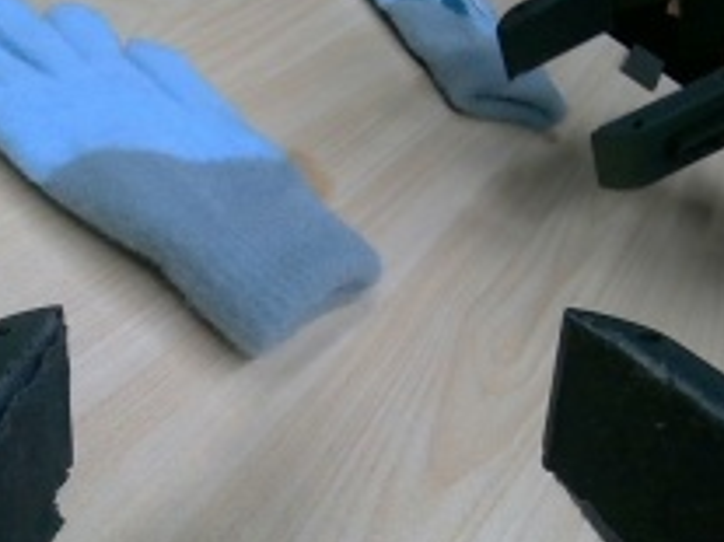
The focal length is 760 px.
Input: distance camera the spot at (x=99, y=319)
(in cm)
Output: About 16.4cm.
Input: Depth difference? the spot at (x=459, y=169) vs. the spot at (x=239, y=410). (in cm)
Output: by 11.7cm
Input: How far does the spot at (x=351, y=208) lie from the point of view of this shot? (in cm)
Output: Its depth is about 23.6cm.
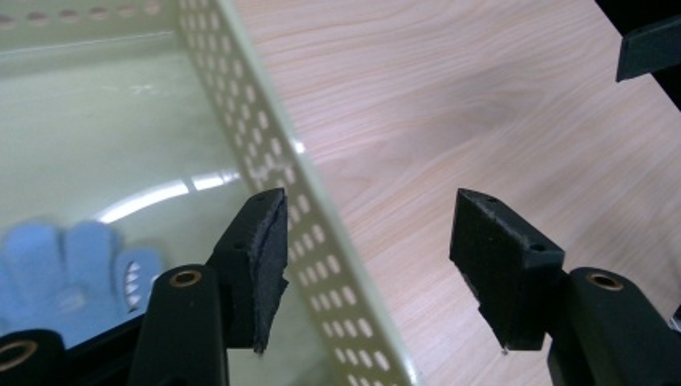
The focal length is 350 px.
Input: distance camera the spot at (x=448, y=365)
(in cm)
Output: About 23.0cm.
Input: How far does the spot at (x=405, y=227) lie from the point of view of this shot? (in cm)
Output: Its depth is about 25.4cm.
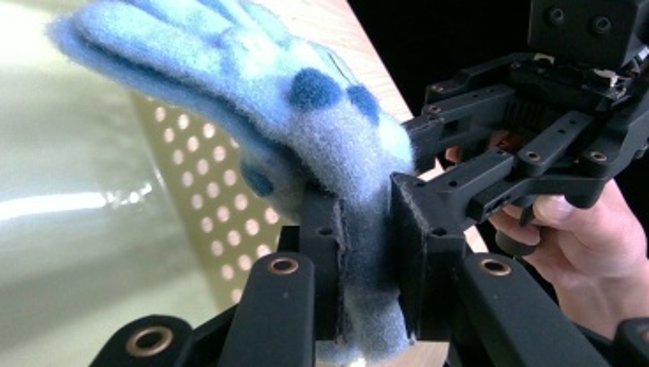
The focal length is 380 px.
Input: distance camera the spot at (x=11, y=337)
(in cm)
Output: About 15.9cm.
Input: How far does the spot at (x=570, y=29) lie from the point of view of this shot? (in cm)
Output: Its depth is about 17.2cm.
